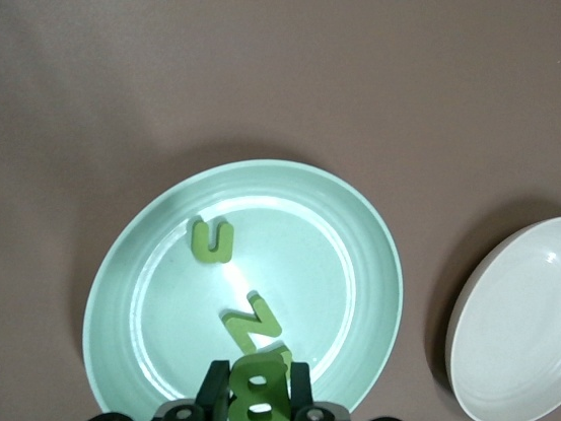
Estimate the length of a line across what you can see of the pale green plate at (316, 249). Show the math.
Physical size ≈ 18.8 cm
Edges: (88, 300), (400, 277)
Apparent size = √((400 - 88)² + (300 - 277)²) = 313 px
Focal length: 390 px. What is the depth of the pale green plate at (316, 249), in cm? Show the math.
Depth = focal length × physical size / apparent size = 390 × 18.8 / 313 = 23.4 cm
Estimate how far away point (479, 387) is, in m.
0.36
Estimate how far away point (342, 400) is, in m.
0.28
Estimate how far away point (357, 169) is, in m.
0.26
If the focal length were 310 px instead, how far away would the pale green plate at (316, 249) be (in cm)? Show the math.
Depth = focal length × physical size / apparent size = 310 × 18.8 / 313 = 18.6 cm
